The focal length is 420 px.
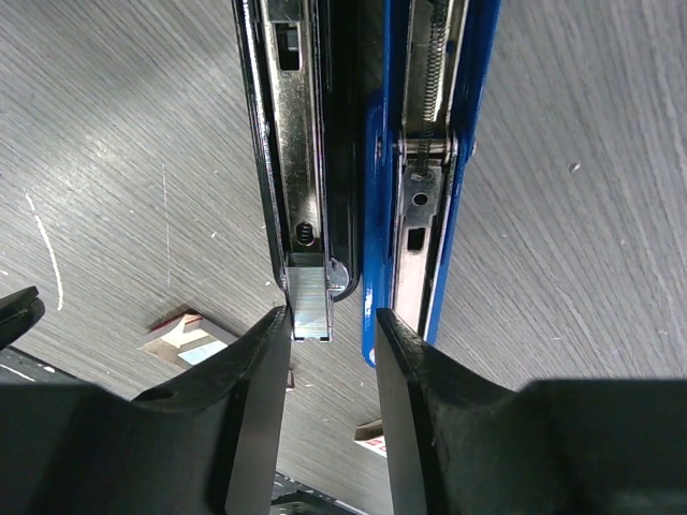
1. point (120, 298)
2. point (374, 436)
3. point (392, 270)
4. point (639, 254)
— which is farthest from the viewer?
point (374, 436)

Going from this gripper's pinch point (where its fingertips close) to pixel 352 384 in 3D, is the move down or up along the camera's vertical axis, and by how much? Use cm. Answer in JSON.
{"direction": "down", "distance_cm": 5.7}

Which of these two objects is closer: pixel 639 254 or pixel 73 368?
pixel 639 254

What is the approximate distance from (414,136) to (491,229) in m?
0.067

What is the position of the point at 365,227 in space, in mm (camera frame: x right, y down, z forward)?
(10, -12, 145)

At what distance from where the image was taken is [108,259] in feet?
0.623

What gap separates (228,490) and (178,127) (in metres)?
0.114

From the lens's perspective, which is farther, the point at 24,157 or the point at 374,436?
the point at 374,436

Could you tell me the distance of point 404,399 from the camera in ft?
0.277

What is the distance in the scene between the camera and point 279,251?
0.427 feet

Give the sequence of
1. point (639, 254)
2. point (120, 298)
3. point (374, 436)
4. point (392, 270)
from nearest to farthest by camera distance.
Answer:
point (392, 270), point (639, 254), point (120, 298), point (374, 436)

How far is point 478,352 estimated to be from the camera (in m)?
0.224

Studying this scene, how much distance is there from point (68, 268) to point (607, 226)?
232 millimetres

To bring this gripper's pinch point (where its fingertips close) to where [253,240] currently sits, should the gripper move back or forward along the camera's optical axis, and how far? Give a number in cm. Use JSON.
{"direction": "forward", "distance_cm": 2.6}

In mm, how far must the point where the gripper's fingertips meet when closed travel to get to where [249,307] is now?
72

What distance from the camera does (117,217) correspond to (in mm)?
171

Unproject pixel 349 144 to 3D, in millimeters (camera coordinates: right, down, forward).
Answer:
(4, -36, 130)

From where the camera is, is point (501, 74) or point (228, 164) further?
point (228, 164)

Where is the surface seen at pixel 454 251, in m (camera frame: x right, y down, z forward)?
(0.048, -0.004, 0.172)

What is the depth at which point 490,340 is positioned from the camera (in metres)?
0.216

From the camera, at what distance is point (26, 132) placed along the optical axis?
0.475ft

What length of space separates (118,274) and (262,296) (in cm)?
6.8

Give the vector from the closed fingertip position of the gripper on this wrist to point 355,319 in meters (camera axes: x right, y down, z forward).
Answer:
(0.011, 0.010, 0.060)

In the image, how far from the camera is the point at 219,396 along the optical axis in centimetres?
6.8

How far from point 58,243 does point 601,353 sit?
269 millimetres

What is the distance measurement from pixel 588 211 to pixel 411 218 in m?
0.074

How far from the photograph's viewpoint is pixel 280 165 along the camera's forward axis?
11.3 centimetres
